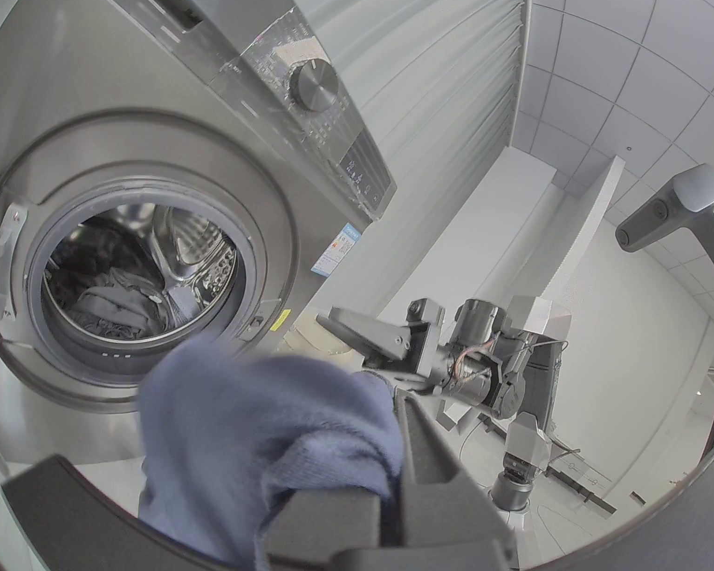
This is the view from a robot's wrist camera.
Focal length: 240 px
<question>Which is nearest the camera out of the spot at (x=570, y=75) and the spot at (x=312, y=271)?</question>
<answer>The spot at (x=312, y=271).</answer>
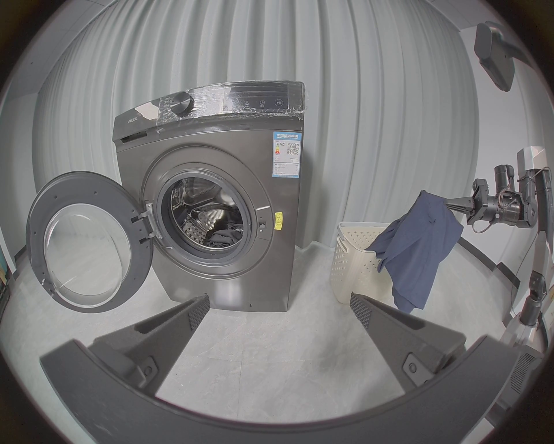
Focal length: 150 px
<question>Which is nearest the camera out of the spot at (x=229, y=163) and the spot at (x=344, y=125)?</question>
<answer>The spot at (x=229, y=163).</answer>
